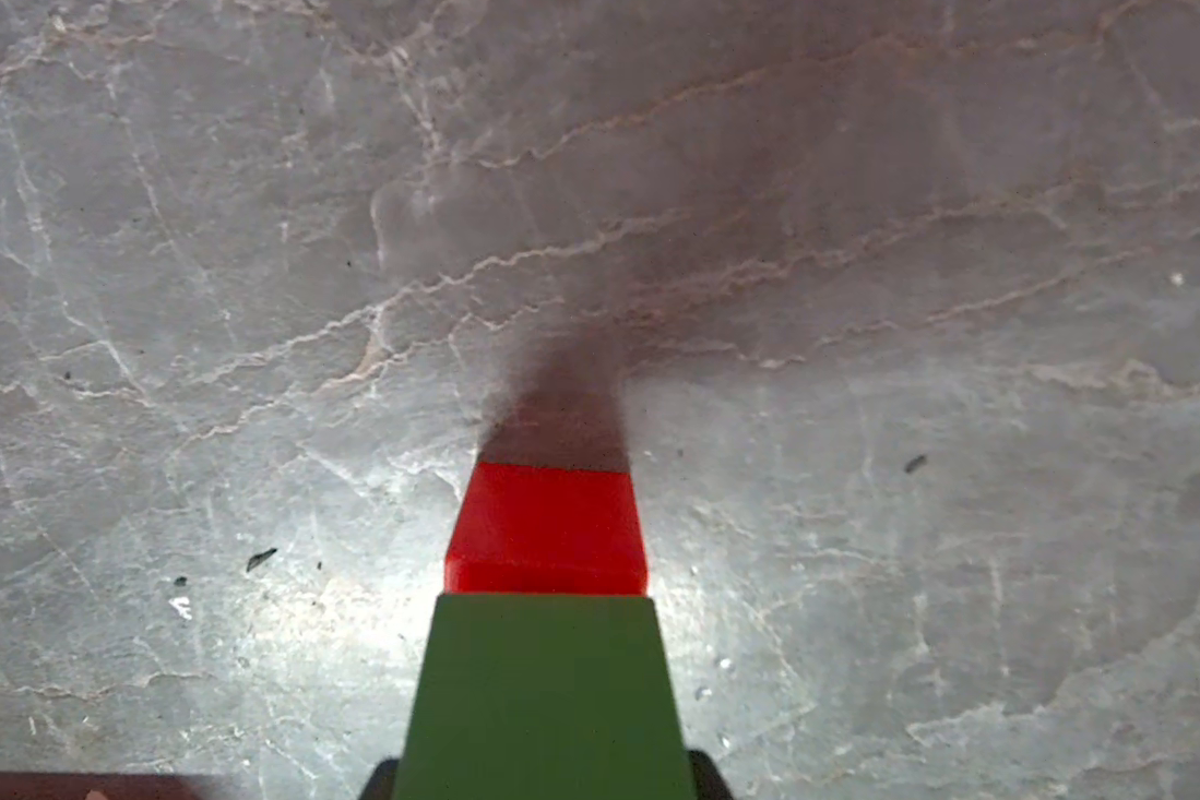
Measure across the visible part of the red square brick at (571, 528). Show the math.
Physical span ≈ 3.2 cm
Edge pixels: (455, 527), (641, 530)
Span in the image = √((641 − 455)² + (530 − 527)²) = 186 px
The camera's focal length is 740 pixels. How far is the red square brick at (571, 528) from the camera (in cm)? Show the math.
Depth = focal length × physical span / span in the image = 740 × 3.2 / 186 = 12.7 cm
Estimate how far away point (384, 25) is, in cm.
13.1
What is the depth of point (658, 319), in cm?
14.1
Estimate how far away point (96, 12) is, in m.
0.133
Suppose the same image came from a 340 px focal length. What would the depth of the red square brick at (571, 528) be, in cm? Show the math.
Depth = focal length × physical span / span in the image = 340 × 3.2 / 186 = 5.8 cm
